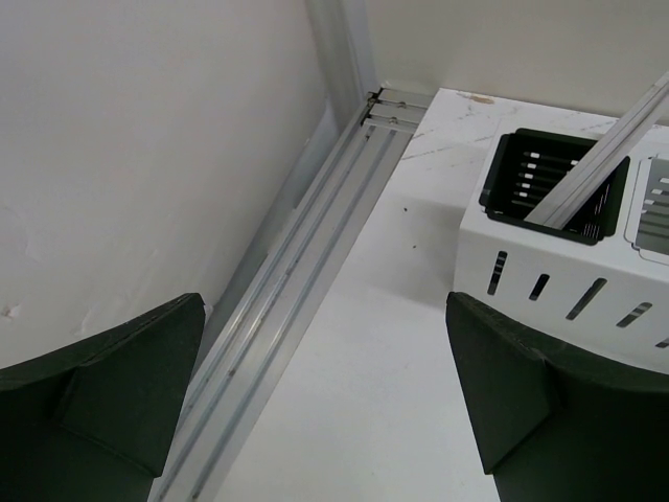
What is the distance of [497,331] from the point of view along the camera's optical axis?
10.1 centimetres

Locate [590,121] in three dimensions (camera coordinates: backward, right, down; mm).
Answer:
(-455, 284, -152)

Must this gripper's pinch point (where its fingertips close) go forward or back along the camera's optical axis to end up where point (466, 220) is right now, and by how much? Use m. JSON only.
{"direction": "forward", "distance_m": 0.130}

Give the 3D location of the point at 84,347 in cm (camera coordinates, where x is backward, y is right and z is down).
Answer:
(-9.3, -5.8, 2.1)

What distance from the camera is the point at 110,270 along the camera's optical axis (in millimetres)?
348

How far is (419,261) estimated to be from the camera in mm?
414

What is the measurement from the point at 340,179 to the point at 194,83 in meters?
0.20

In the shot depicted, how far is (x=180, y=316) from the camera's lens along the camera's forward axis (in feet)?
0.42

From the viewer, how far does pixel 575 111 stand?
18.36 inches

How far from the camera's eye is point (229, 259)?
19.96 inches

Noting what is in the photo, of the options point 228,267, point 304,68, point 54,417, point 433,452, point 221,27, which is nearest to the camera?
point 54,417

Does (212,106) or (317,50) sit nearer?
(212,106)

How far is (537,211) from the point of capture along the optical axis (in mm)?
317

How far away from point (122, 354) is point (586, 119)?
52.3 cm

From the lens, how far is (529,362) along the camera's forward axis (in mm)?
83

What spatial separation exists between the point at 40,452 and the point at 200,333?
76mm

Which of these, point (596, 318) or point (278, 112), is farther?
point (278, 112)

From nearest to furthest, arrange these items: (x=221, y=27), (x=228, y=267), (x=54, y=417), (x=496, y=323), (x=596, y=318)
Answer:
(x=54, y=417) → (x=496, y=323) → (x=596, y=318) → (x=221, y=27) → (x=228, y=267)

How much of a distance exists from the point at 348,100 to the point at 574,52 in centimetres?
31.1

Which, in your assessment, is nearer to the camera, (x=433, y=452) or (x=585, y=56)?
(x=433, y=452)

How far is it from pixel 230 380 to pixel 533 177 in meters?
0.34

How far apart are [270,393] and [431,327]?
0.535 feet

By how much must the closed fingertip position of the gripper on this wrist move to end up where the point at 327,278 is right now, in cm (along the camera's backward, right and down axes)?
(-28.8, -0.5, 0.7)

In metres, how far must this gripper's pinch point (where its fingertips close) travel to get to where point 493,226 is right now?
0.17

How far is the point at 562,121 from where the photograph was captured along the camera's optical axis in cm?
46.3

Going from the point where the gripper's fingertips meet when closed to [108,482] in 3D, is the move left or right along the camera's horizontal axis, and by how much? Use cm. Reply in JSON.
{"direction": "left", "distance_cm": 4.4}

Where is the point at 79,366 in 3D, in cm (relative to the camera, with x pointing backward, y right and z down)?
(-8.2, -5.2, 2.2)
